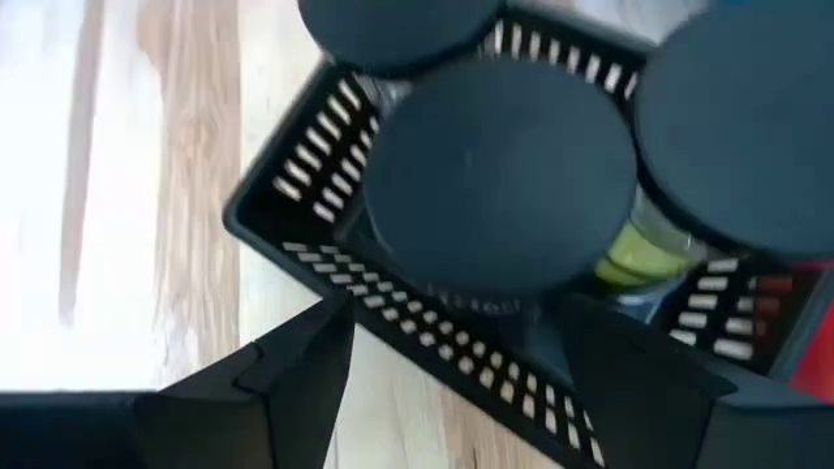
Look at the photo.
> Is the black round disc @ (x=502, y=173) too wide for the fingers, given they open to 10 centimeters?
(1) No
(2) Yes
1
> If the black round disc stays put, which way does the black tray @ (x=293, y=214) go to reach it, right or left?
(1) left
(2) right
2
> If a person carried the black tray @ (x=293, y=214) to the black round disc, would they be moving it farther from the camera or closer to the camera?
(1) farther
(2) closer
2
